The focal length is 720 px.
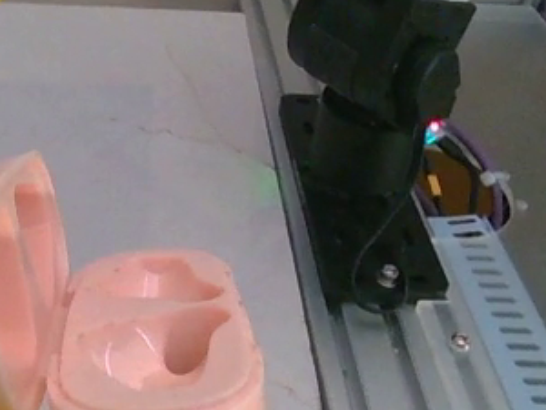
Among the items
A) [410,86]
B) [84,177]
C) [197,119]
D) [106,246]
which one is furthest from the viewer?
[197,119]

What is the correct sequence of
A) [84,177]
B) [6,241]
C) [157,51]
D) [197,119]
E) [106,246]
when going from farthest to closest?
[157,51], [197,119], [84,177], [106,246], [6,241]

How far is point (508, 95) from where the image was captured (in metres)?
0.605

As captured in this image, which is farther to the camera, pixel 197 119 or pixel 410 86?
pixel 197 119

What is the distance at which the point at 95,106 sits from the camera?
513 mm

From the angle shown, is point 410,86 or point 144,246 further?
point 144,246

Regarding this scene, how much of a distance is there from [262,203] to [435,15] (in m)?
0.155

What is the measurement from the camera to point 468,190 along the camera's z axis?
49.7 cm

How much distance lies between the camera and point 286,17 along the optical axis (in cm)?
66.2

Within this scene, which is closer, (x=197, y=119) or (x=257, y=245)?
(x=257, y=245)

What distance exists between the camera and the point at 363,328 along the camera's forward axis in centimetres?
39.4

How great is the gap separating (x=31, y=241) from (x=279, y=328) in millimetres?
308

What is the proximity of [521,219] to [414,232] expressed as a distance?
8.6 centimetres

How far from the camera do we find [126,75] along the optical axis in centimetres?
55.1

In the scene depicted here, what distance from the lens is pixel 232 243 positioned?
0.427 m

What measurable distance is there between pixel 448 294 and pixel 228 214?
135 mm

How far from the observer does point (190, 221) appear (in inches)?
17.15

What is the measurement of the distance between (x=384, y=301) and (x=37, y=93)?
11.57 inches

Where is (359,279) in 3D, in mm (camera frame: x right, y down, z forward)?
(46, 41, 405)

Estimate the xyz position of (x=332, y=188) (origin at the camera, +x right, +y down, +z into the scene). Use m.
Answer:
(0.035, -0.010, 0.450)

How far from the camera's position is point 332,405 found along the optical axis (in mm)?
351

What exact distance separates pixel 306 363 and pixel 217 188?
142 mm

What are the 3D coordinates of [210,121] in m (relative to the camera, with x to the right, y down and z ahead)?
(-0.046, -0.060, 0.519)
